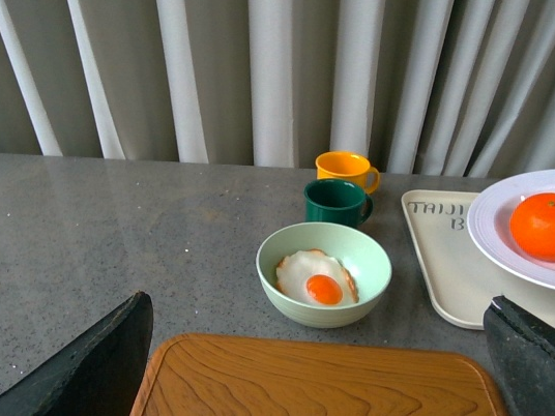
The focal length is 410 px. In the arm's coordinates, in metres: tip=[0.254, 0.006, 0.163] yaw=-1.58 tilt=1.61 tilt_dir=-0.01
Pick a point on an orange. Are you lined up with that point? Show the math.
Orange: pixel (551, 225)
Where the gripper would land if lowered straight down: below the image
Offset right in the image ≈ 0.279 m
Offset up in the image ≈ 0.294 m
Image right, in the arm's axes = (cos(yaw), sin(yaw)) = (cos(-1.58), sin(-1.58)) = (-0.009, -1.000)
Image up, in the arm's axes = (-sin(yaw), cos(yaw)) = (1.000, -0.009)
Move = offset right × image right + offset up × image up = 0.279 × (-0.009, -1.000) + 0.294 × (1.000, -0.009) = (0.291, -0.282) m
New position = tip + move = (0.254, 0.006) + (0.291, -0.282) = (0.545, -0.276) m
Distance to move = √(0.291² + (-0.282)²) = 0.405 m
Lined up (within 0.02 m)? 0.405 ≥ 0.02, so no
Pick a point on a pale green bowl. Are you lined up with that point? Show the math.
Pale green bowl: pixel (362, 256)
Where the gripper would land if lowered straight down: below the image
Offset right in the image ≈ 0.085 m
Offset up in the image ≈ 0.289 m
Image right, in the arm's axes = (cos(yaw), sin(yaw)) = (cos(-1.58), sin(-1.58)) = (-0.009, -1.000)
Image up, in the arm's axes = (-sin(yaw), cos(yaw)) = (1.000, -0.009)
Move = offset right × image right + offset up × image up = 0.085 × (-0.009, -1.000) + 0.289 × (1.000, -0.009) = (0.288, -0.088) m
New position = tip + move = (0.254, 0.006) + (0.288, -0.088) = (0.542, -0.082) m
Distance to move = √(0.288² + (-0.088)²) = 0.301 m
Lined up (within 0.02 m)? 0.301 ≥ 0.02, so no
